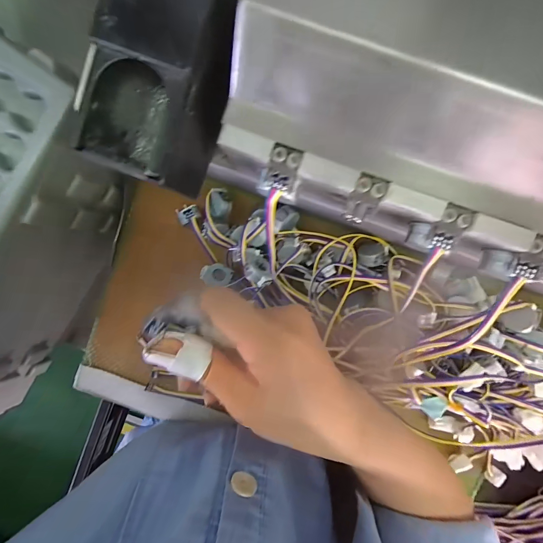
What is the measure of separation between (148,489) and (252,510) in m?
0.076

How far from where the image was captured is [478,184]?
156 millimetres

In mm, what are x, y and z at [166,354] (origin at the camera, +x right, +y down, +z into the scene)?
(-50, 39, 151)

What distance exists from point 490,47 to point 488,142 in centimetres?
9.6

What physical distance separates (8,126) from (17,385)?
322mm

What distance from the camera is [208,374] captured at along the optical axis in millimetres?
156

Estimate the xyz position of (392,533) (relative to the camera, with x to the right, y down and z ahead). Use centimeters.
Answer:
(8.4, 18.2, 22.2)

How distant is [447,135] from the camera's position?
0.144 metres

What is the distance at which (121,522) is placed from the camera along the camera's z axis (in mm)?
199

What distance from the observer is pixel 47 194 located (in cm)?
25.0

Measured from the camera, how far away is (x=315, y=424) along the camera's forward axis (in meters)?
0.164

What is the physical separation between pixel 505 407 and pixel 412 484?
0.481 ft

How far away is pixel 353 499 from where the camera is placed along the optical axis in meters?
0.232

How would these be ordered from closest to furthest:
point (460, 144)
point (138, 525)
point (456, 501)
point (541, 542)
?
point (460, 144) < point (138, 525) < point (456, 501) < point (541, 542)

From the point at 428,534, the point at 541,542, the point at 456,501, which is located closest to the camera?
the point at 428,534

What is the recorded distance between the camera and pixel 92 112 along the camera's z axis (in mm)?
165

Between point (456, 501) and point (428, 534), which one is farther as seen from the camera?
point (456, 501)

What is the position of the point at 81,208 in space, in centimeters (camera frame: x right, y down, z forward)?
(-18.0, -6.0, 30.3)

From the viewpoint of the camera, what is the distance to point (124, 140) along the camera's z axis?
0.197 m

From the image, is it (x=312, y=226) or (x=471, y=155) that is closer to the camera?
(x=471, y=155)

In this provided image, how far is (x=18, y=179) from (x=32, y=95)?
69 mm

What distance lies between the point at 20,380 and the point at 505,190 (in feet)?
1.741

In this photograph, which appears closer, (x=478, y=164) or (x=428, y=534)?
(x=478, y=164)
